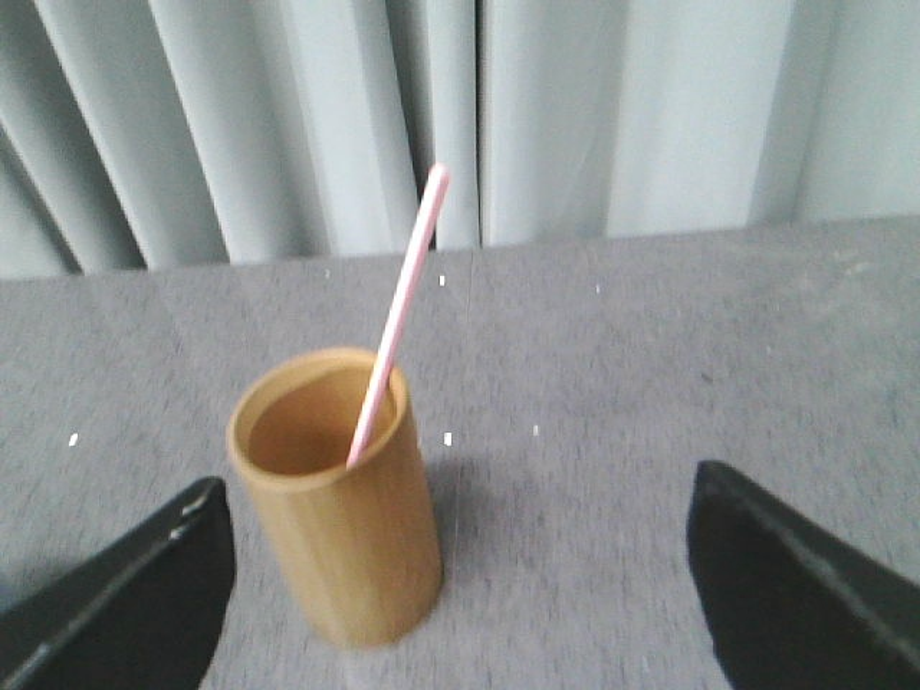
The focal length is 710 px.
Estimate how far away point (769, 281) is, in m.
0.566
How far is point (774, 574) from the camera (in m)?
0.089
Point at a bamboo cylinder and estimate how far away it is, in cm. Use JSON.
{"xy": [352, 535], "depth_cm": 30.1}
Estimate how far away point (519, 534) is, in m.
0.404
